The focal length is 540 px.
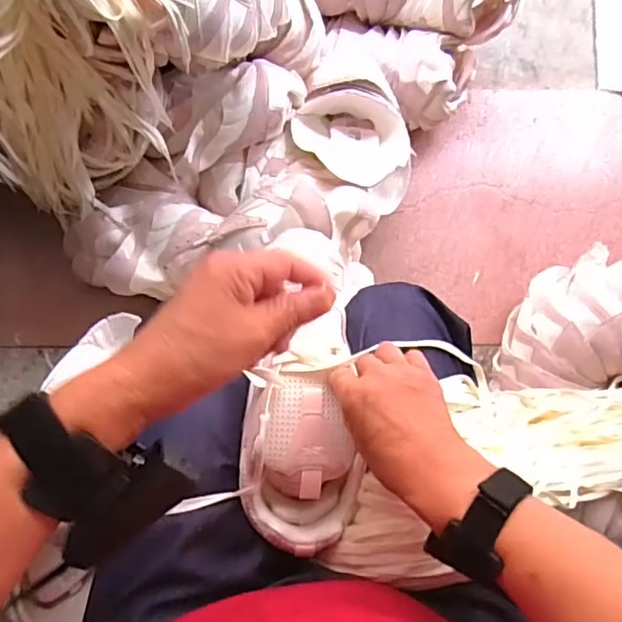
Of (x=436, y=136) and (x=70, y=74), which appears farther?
(x=436, y=136)

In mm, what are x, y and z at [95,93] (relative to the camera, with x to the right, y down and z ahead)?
(-274, -277, 692)

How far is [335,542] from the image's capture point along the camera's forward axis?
42.6 cm

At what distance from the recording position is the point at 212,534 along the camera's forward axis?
16.33 inches

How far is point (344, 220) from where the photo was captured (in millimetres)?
753

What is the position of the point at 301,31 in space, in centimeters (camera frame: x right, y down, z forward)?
(-1.4, -42.7, 81.2)

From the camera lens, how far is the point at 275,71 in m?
0.786

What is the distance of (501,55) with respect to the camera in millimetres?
1069

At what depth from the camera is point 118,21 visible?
0.561 metres

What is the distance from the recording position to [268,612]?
34.6 centimetres

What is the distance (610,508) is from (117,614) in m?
0.639

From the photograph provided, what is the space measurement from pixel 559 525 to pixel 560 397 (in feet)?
1.699

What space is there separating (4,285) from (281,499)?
694 mm

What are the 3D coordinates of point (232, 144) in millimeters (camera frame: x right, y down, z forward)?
(-114, -244, 788)

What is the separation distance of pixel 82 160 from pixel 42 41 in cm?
15.2

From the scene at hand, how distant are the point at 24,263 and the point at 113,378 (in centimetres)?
76.8

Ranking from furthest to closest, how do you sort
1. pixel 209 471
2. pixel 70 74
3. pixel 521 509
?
pixel 70 74
pixel 209 471
pixel 521 509

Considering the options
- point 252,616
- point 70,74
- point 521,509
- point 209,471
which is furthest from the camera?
point 70,74

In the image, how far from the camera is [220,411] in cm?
43.4

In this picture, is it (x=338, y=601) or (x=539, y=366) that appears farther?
(x=539, y=366)

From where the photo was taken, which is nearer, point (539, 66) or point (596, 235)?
point (596, 235)

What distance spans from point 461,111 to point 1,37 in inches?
29.62

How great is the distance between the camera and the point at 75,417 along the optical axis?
9.70 inches
